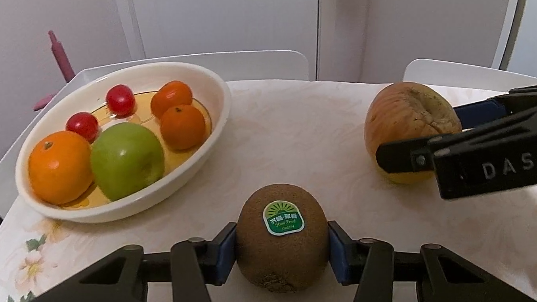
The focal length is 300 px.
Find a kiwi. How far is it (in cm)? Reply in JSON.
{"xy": [281, 253], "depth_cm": 12.3}
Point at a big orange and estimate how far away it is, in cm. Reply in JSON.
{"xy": [59, 165], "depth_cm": 16.1}
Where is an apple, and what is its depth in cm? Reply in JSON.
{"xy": [127, 154], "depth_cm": 15.8}
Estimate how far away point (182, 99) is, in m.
0.237
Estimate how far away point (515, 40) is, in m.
0.309
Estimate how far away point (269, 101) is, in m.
0.279
